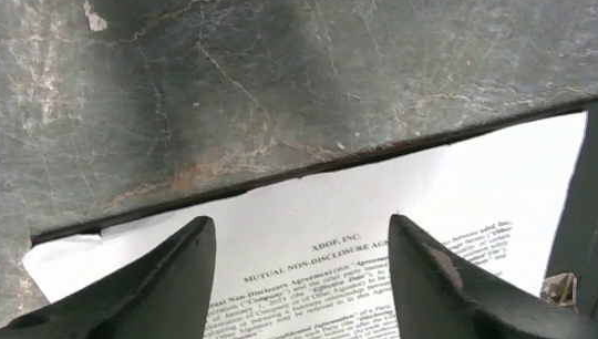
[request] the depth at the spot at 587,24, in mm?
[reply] Roughly 163 mm.
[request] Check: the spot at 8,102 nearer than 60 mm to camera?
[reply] No.
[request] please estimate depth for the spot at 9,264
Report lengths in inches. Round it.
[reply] Roughly 6 in.
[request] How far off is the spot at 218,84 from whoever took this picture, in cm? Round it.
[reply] Roughly 14 cm.
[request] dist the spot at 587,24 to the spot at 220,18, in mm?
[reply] Roughly 126 mm.
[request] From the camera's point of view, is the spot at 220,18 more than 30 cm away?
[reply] No.
